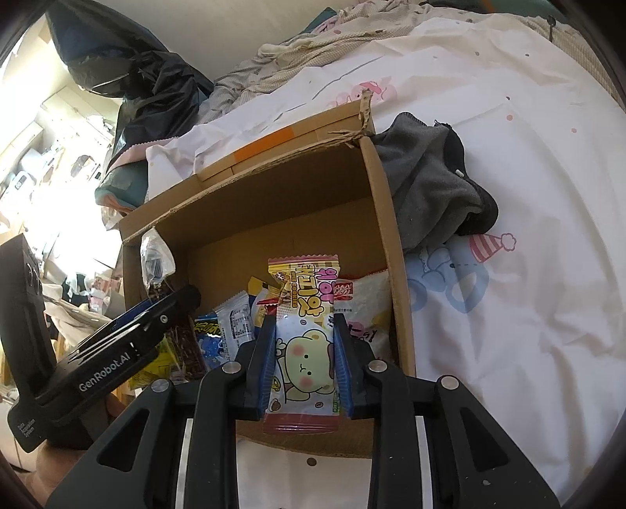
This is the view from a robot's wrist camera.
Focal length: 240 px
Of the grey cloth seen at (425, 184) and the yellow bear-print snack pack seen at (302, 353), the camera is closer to the yellow bear-print snack pack.
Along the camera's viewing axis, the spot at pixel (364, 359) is 0.083 m out.
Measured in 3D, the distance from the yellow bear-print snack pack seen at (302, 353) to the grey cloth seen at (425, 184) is 0.175 m.
